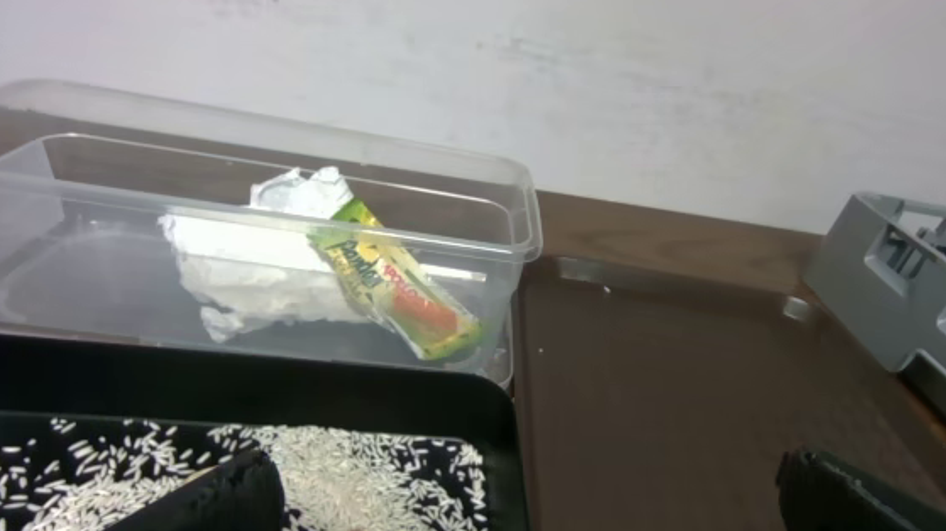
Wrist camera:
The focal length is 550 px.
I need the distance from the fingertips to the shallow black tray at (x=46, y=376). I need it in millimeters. 277 mm
